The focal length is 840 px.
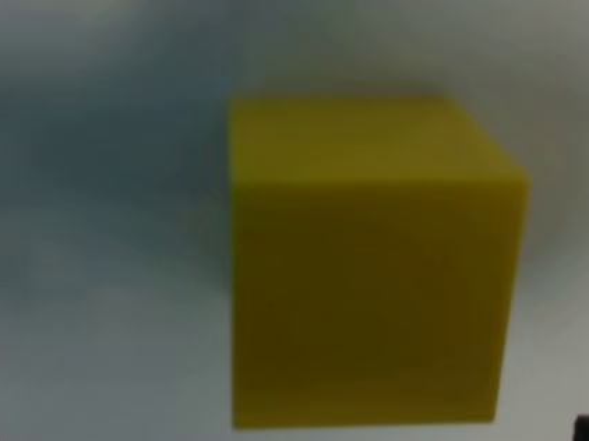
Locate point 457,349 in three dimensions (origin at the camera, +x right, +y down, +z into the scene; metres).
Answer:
(0.024, 0.019, 0.125)

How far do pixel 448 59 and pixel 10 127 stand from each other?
78 millimetres

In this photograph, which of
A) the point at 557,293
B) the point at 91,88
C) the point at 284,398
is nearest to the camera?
the point at 284,398

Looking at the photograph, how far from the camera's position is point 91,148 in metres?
0.15

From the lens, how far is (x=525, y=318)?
0.560 feet

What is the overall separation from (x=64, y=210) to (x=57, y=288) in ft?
0.05

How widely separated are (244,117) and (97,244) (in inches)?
1.51

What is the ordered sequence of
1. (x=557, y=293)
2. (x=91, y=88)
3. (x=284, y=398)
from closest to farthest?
(x=284, y=398) → (x=91, y=88) → (x=557, y=293)

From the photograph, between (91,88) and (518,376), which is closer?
(91,88)

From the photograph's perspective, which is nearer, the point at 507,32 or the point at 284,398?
the point at 284,398

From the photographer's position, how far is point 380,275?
0.12m

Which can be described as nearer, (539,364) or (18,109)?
(18,109)

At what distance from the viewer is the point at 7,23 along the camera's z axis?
141mm

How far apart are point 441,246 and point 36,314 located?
8.2cm

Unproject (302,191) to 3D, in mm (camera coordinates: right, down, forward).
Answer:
(1, -4, 114)

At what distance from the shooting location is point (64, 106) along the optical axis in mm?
148

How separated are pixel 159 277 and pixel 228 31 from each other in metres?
0.05

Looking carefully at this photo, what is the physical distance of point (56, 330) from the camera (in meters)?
0.16

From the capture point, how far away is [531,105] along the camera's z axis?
0.510 ft

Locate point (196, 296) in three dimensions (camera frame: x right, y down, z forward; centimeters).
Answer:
(-1.9, 1.5, 16.2)

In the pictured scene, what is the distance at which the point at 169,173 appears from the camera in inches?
6.06

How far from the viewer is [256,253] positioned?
0.384 ft
